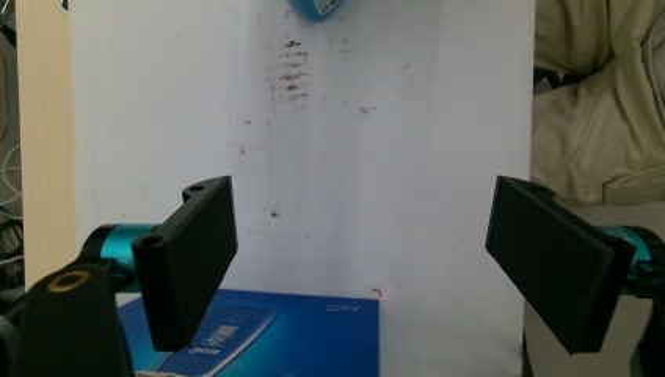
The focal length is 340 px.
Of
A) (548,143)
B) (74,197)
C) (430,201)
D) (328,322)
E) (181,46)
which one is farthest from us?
(548,143)

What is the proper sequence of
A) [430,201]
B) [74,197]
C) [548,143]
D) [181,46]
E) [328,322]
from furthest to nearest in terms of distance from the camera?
[548,143] → [74,197] → [181,46] → [430,201] → [328,322]

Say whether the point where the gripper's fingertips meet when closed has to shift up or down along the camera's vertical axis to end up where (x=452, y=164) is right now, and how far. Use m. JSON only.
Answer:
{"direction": "up", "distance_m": 0.032}

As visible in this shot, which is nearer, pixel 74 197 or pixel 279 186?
pixel 279 186

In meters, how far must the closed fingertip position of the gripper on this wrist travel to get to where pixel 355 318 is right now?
0.235

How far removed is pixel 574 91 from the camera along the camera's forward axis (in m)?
0.478

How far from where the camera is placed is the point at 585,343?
0.236 feet

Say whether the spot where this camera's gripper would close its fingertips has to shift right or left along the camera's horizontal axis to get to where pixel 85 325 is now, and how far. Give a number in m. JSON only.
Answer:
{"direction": "left", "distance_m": 0.048}

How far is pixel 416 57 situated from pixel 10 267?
1.526 meters

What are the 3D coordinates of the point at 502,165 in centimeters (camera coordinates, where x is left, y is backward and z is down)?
(-16.7, -33.4, -2.3)

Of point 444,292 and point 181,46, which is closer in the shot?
point 444,292

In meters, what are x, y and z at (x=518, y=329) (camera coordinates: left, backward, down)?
(-0.187, -0.340, 0.141)

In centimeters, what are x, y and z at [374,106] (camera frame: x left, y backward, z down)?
(-4.2, -34.7, -8.4)

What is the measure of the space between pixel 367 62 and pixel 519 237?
29.1cm

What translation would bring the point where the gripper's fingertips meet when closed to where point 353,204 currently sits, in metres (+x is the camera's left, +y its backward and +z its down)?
(-0.012, -0.241, 0.009)

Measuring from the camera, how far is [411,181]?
0.346m

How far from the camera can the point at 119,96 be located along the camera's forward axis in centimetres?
38.3

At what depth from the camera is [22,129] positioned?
1.380 feet

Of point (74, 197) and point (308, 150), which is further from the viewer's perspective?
point (74, 197)

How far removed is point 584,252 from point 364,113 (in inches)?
11.55

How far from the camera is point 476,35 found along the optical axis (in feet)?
1.088

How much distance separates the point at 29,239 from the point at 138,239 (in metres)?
0.495

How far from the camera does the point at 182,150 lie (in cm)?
37.6

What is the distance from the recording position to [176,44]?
0.371m

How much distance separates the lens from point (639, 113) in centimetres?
40.2

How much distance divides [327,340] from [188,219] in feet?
0.771

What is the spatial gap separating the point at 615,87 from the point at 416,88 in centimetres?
28.4
